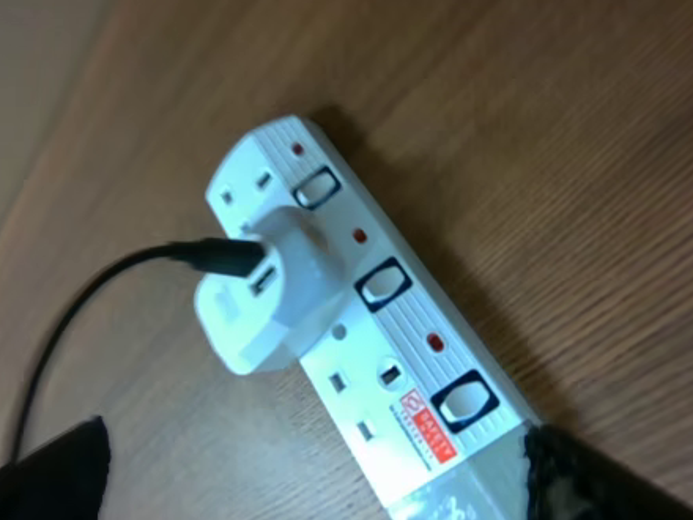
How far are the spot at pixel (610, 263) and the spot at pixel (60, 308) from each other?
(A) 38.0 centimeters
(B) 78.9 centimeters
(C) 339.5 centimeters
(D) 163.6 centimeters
A
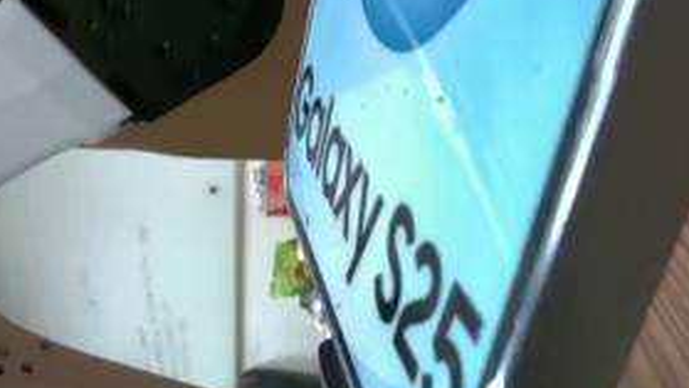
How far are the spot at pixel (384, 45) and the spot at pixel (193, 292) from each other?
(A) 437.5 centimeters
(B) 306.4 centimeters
B
